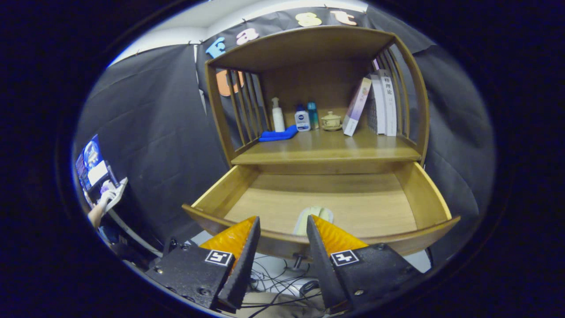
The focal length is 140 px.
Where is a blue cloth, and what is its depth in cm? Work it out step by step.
Location: (269, 136)
Endpoints: (259, 139), (297, 130)
Size in pixels = sqrt((297 - 259)**2 + (139 - 130)**2) = 39 px
Actual size ~ 16.7 cm
Depth = focal length * actual size / size in pixels = 140 * 16.7 / 39 = 59.9 cm
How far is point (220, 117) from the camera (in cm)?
37.5
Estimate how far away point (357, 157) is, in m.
0.298
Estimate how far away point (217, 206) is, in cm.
32.6
